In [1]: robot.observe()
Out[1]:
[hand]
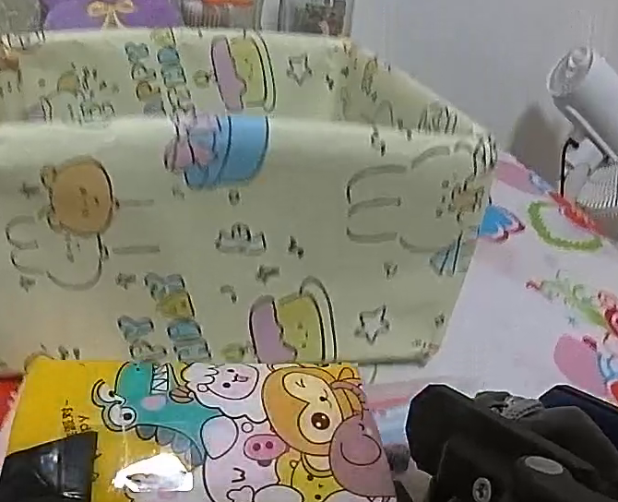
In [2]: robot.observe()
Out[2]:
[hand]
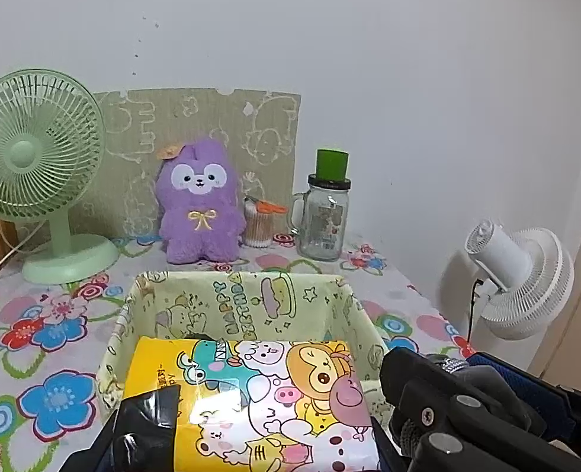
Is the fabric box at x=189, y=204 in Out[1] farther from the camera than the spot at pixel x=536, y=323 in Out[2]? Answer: No.
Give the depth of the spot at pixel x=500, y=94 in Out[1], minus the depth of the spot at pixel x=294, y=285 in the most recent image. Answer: 19.5 inches.
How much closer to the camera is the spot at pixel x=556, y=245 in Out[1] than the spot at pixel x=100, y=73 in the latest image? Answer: 7.6 inches.
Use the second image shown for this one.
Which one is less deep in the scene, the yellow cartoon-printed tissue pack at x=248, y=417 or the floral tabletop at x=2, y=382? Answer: The yellow cartoon-printed tissue pack.
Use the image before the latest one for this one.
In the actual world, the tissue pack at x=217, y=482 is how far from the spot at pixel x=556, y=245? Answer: 12.6 inches.
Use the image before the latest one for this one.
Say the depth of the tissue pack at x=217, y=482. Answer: 3.6 inches.
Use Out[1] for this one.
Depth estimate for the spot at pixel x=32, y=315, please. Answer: 6.5 inches.
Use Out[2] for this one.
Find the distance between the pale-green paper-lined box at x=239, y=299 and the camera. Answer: 13.0 inches.
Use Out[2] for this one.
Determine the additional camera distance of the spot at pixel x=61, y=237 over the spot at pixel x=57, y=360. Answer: 7.6 inches.
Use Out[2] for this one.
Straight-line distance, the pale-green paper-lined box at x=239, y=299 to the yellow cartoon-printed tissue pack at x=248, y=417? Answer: 9.6 inches.
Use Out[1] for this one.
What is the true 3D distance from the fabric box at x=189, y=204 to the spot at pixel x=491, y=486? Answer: 4.3 inches.
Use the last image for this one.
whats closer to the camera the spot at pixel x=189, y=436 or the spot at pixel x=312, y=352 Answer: The spot at pixel x=189, y=436.
